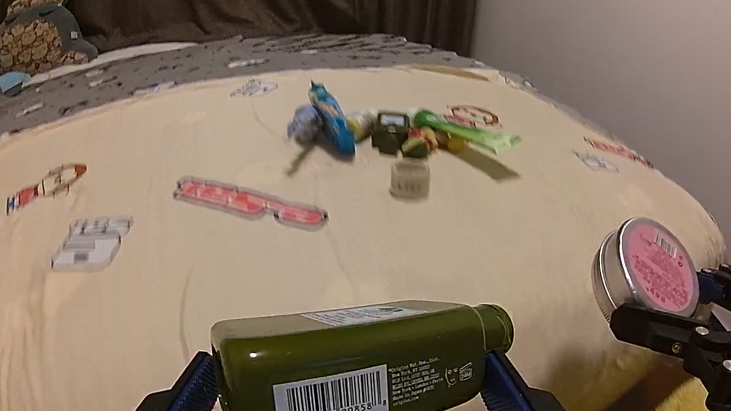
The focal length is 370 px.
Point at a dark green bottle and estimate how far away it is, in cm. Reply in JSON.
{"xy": [357, 380], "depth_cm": 8.6}
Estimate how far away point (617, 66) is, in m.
1.030
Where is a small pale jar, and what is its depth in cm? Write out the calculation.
Location: (410, 178)
Endpoints: (408, 200), (411, 159)
Size in pixels = √((411 - 408)² + (200 - 159)²) = 41 px
Real size ≈ 3.6 cm
Depth = focal length × real size / size in pixels = 370 × 3.6 / 41 = 32.5 cm
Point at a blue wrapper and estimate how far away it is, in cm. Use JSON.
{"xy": [333, 121], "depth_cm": 34.4}
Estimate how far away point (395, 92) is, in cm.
57.3
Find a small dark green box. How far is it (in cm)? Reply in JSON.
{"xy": [389, 130], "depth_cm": 37.7}
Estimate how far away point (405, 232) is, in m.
0.270
